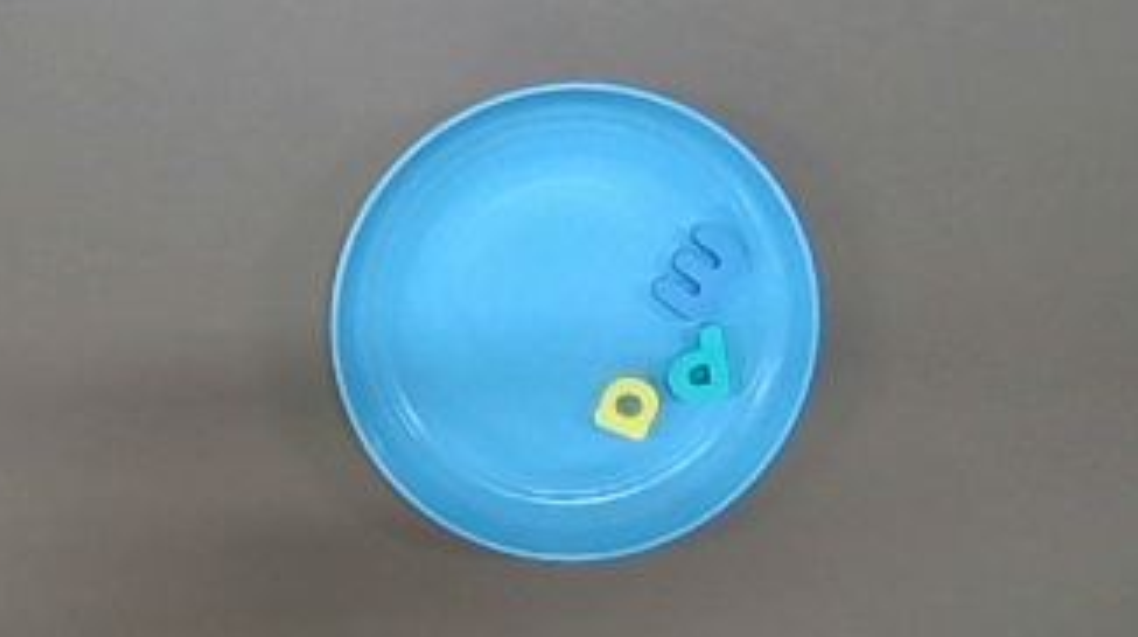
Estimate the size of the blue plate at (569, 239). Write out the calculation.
Actual size ≈ 19.7 cm
Edge pixels: (330, 322), (817, 322)
Size in the image = 817 − 330 = 487 px
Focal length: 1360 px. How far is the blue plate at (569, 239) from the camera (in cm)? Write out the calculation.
Distance from the camera = focal length × actual size / size in the image = 1360 × 19.7 / 487 = 55.0 cm
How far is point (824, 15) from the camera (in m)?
0.551
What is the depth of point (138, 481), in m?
0.584
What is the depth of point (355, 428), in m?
0.553
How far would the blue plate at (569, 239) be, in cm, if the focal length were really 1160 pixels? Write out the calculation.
Distance from the camera = focal length × actual size / size in the image = 1160 × 19.7 / 487 = 46.9 cm
